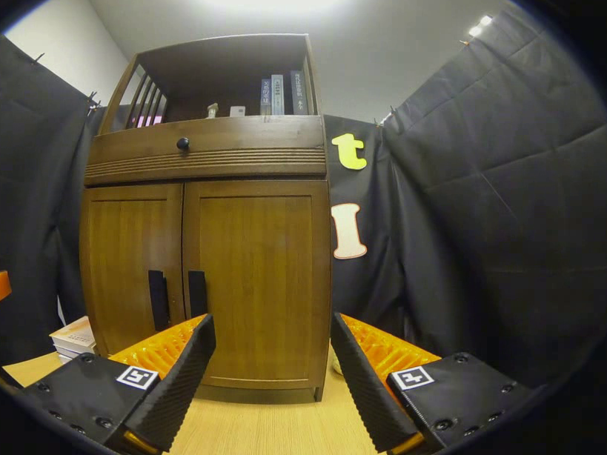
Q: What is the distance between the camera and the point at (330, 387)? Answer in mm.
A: 470 millimeters.
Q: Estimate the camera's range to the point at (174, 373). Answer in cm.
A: 7.2 centimeters.
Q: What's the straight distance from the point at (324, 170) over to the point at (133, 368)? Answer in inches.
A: 17.1 inches.
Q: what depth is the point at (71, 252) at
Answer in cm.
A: 77.7 centimeters.
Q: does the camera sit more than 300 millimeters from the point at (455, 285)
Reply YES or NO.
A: YES.
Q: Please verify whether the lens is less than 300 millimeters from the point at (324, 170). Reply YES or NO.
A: NO.
